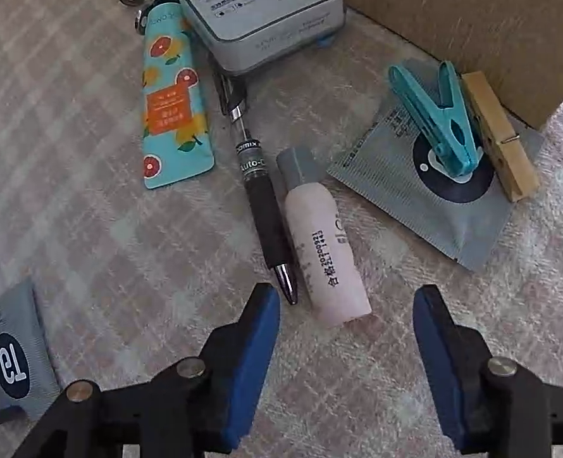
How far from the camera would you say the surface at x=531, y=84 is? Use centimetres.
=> 13.0 centimetres.
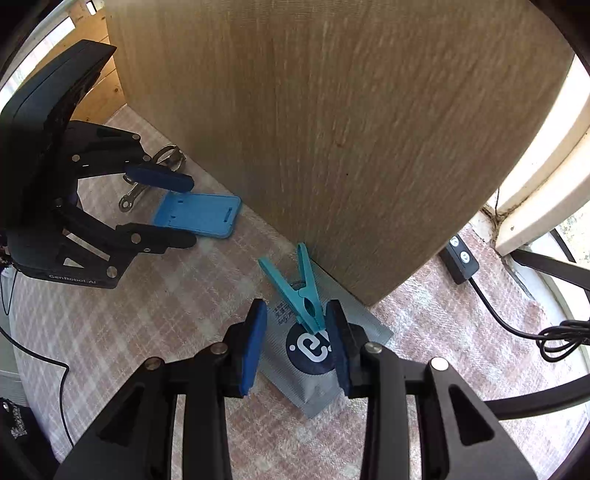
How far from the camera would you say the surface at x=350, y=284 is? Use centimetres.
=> 13.1 centimetres.
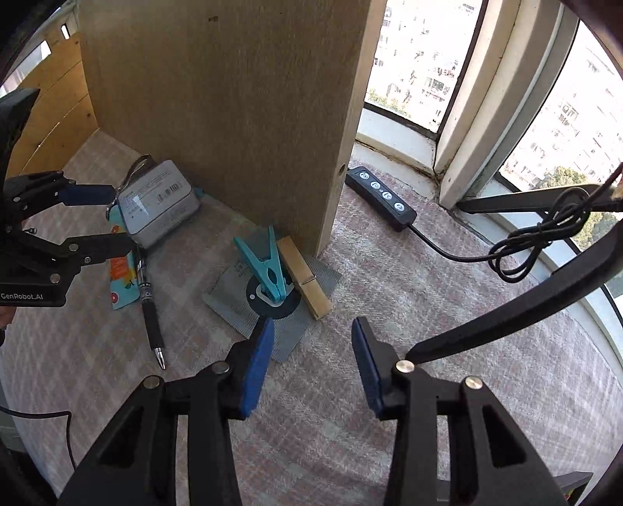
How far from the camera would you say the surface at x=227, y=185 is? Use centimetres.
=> 17.0 centimetres.
